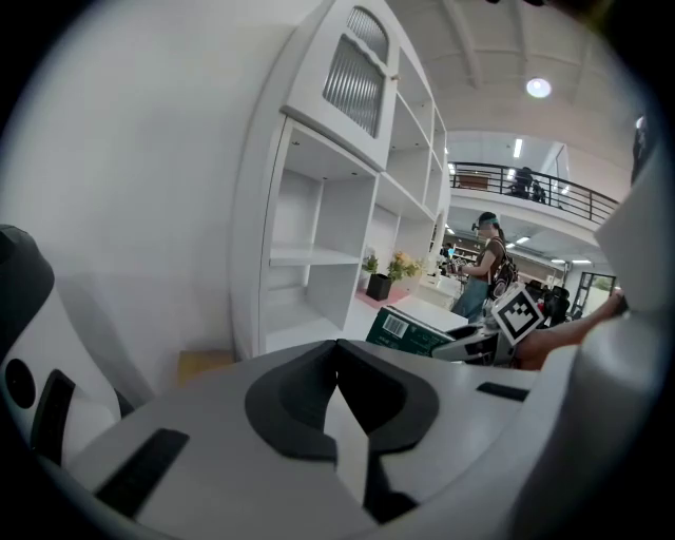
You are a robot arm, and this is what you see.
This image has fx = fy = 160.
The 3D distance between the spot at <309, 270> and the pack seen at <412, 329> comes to 44.7 cm.
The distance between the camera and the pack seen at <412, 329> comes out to 26.2 cm.
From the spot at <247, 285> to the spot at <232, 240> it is 18.5 cm.
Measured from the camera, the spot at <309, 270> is 62.2 cm away.
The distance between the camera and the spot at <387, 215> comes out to 92.8 cm.
